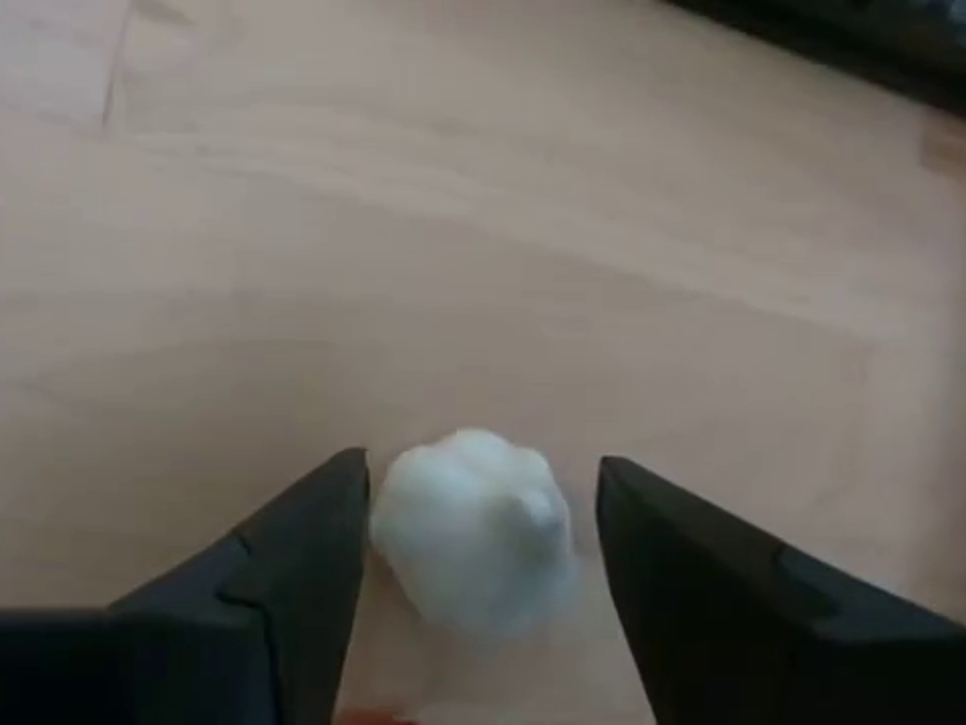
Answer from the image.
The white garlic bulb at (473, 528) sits 1.5 centimetres from the gripper's fingertips.
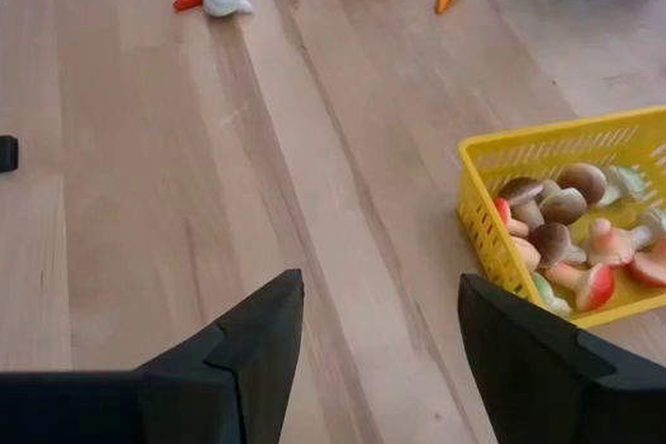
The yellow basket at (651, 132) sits 25.4 centimetres from the gripper's fingertips.
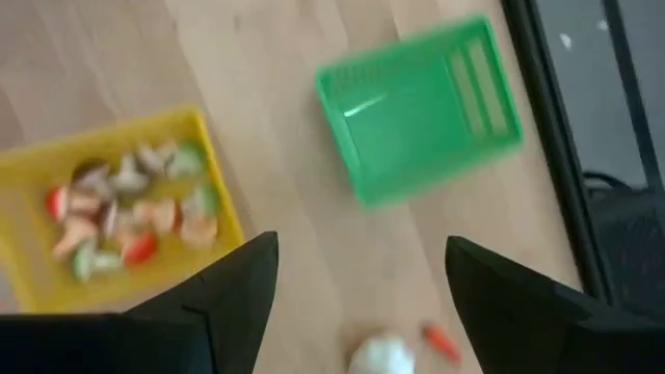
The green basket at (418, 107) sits 24.2 centimetres from the gripper's fingertips.
